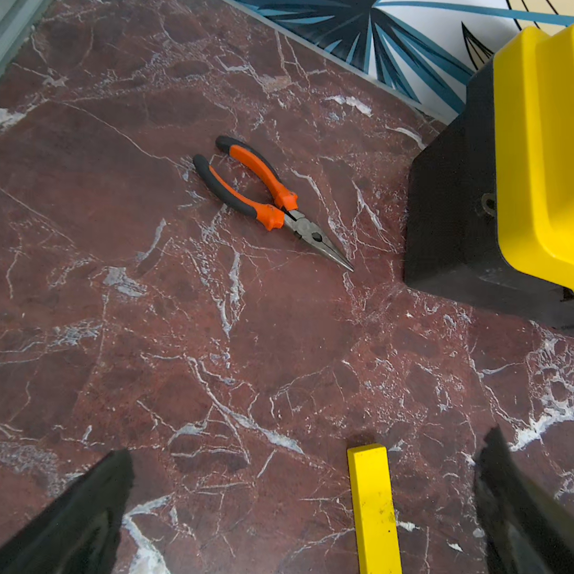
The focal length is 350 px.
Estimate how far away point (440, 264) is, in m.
0.296
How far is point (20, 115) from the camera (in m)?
0.275
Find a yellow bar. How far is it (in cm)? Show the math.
Pixel: (366, 458)
Edge pixels: (355, 515), (394, 511)
Size in the image = √((394 - 355)² + (515 - 511)²) = 39 px
Actual size ≈ 3.2 cm
Depth = focal length × actual size / size in the image = 350 × 3.2 / 39 = 28.7 cm
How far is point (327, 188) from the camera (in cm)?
35.3
